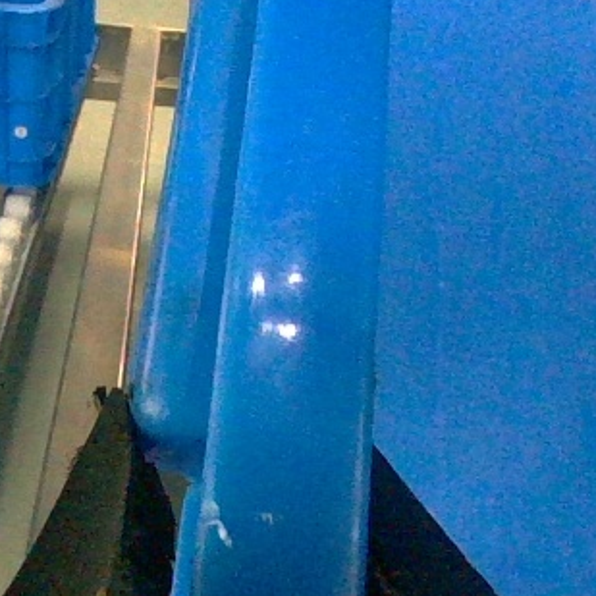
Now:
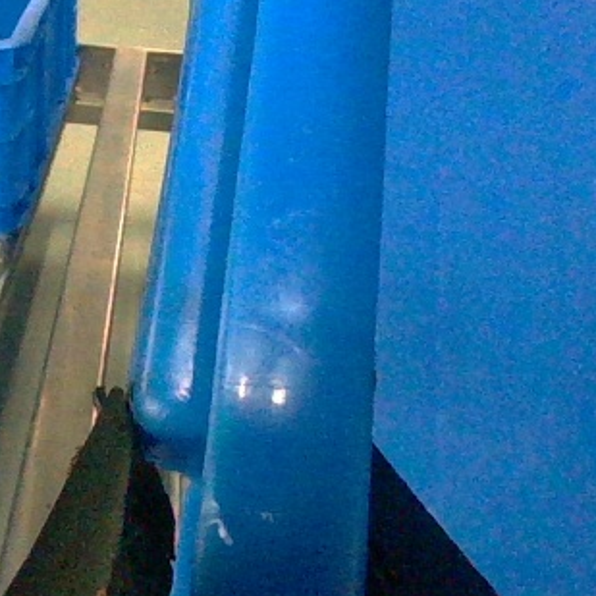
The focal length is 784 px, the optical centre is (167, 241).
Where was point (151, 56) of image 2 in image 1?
[165, 35]
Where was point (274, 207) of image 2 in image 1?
moved
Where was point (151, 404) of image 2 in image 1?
on the gripper
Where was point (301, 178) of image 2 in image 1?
moved
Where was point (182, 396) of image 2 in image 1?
moved
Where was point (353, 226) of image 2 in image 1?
moved
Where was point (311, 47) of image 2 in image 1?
moved
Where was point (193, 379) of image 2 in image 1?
moved
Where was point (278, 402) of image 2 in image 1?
moved
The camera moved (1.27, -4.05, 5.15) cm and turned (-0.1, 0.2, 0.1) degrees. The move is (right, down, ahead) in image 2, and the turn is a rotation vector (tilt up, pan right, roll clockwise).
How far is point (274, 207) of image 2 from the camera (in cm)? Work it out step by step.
Match in image 1: it moved, so can't triangulate
Estimated depth ≈ 7.7 cm
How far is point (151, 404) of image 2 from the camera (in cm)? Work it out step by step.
Match in image 1: it moves with the camera, so can't triangulate
Estimated depth ≈ 8.0 cm
